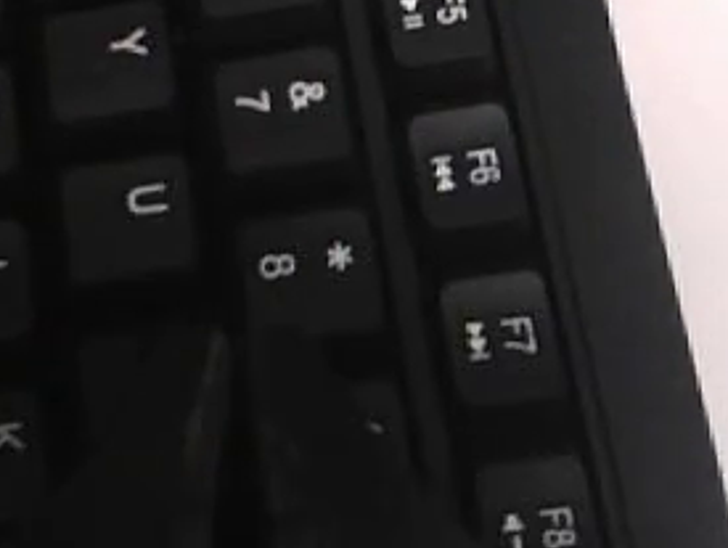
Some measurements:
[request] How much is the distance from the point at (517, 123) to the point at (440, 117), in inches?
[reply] I'd say 0.4 in.
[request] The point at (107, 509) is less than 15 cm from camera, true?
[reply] yes
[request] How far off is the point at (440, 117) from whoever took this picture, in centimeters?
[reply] Looks like 14.5 cm.
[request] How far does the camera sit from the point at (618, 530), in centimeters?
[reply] 14.0 cm from the camera.
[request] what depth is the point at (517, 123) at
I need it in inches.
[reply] 5.8 in, roughly.
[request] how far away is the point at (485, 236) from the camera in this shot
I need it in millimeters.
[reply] The point at (485, 236) sits about 144 mm away.
